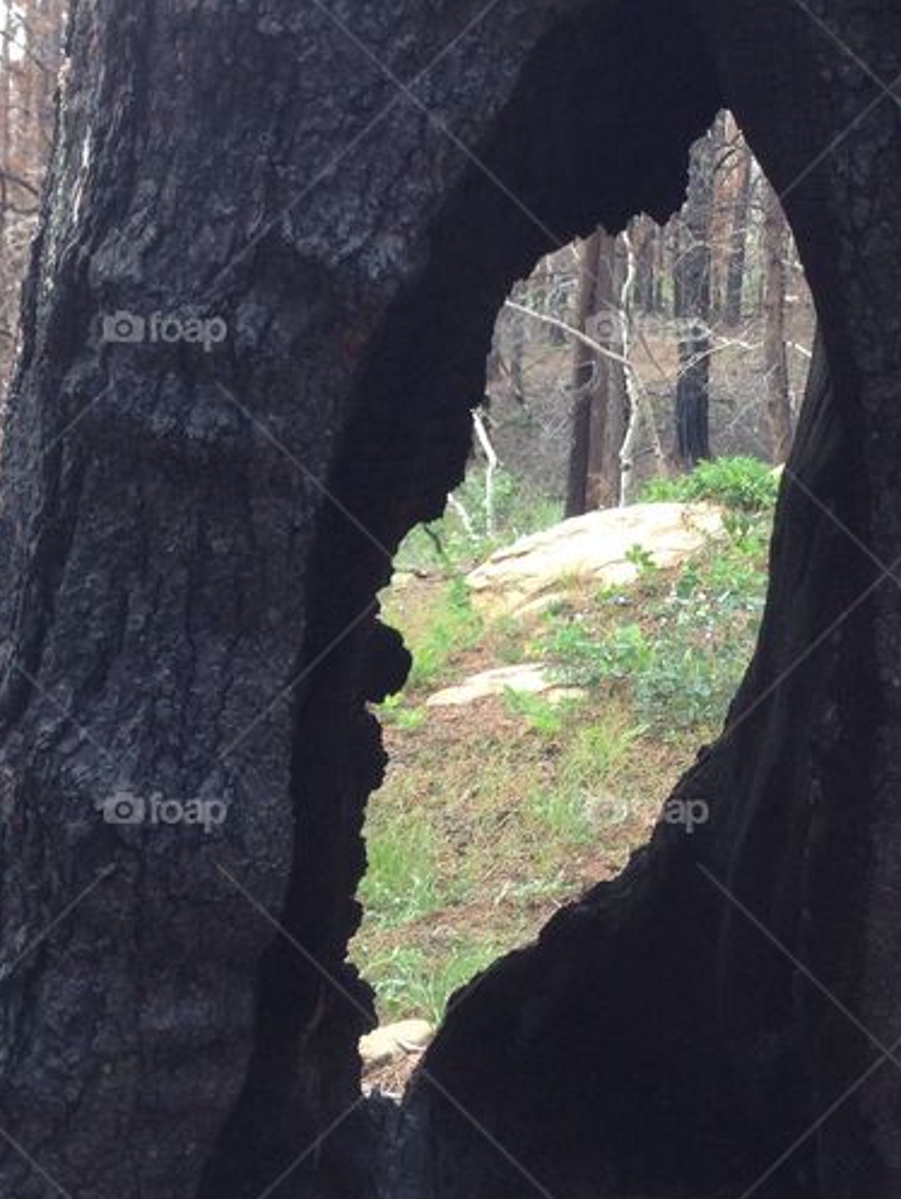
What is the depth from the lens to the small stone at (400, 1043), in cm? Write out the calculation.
Edge pixels: (358, 1050), (432, 1034)
True size across the line of sight ≈ 16.9 cm
Size in the image = sqrt((432 - 358)^2 + (1050 - 1034)^2) = 76 px
Focal length ≈ 1830 px
Depth = focal length * true size / size in the image = 1830 * 16.9 / 76 = 406.9 cm
